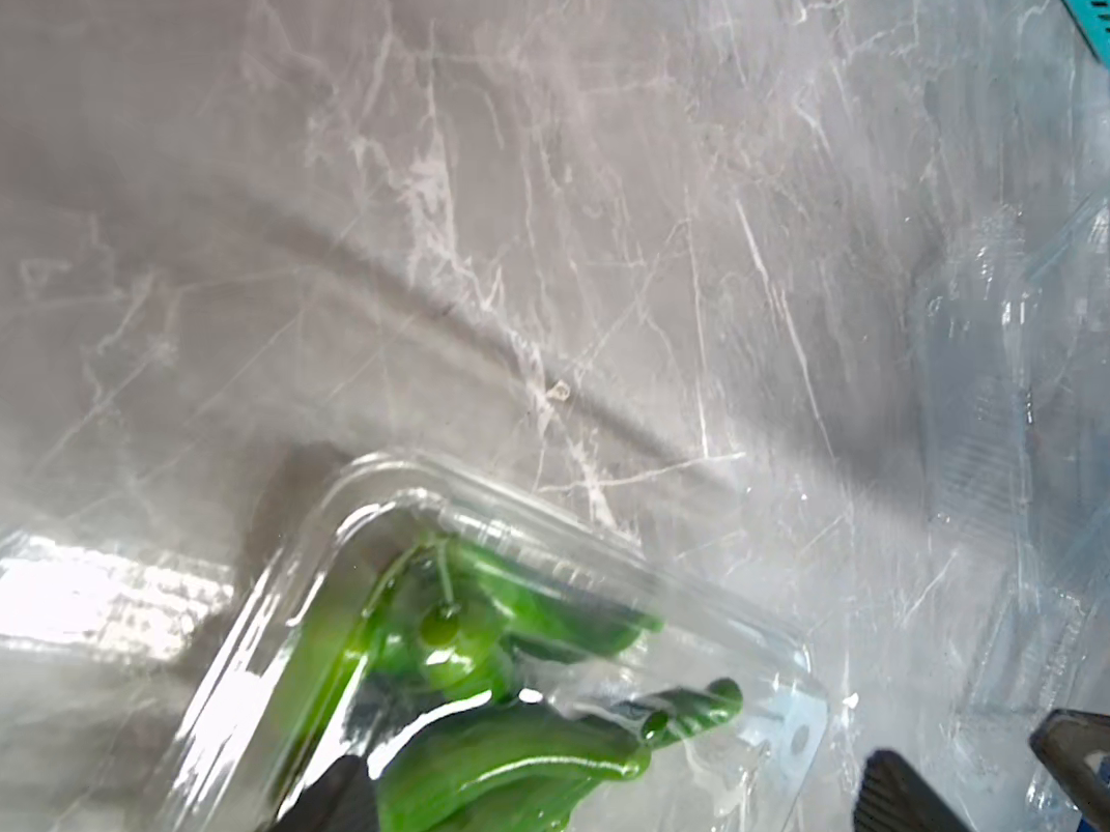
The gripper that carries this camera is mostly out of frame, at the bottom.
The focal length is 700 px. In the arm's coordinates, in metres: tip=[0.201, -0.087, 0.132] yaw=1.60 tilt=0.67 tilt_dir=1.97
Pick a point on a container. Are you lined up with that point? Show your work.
Container: pixel (447, 617)
Spot straight below the gripper: (364, 509)
Gap right in the picture ≈ 0.004 m
Gap up in the picture ≈ -0.010 m
Picture right, in the arm's axes = (cos(yaw), sin(yaw)) = (cos(1.60), sin(1.60)) = (-0.029, 1.000)
Picture up, in the arm's axes = (-sin(yaw), cos(yaw)) = (-1.000, -0.029)
Move = gap right × picture right + gap up × picture up = 0.004 × (-0.029, 1.000) + (-0.010) × (-1.000, -0.029) = (0.010, 0.004) m
New position = tip + move = (0.201, -0.087) + (0.010, 0.004) = (0.211, -0.083) m
Distance to move = √(0.010² + 0.004²) = 0.011 m
Lined up (within 0.02 m)? 0.011 < 0.02, so yes
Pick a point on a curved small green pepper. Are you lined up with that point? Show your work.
Curved small green pepper: pixel (481, 750)
Spot straight below the gripper: (364, 509)
Gap right in the picture ≈ 0.011 m
Gap up in the picture ≈ -0.047 m
Picture right, in the arm's axes = (cos(yaw), sin(yaw)) = (cos(1.60), sin(1.60)) = (-0.029, 1.000)
Picture up, in the arm's axes = (-sin(yaw), cos(yaw)) = (-1.000, -0.029)
Move = gap right × picture right + gap up × picture up = 0.011 × (-0.029, 1.000) + (-0.047) × (-1.000, -0.029) = (0.047, 0.012) m
New position = tip + move = (0.201, -0.087) + (0.047, 0.012) = (0.248, -0.075) m
Distance to move = √(0.047² + 0.012²) = 0.049 m
Lined up (within 0.02 m)? 0.049 ≥ 0.02, so no
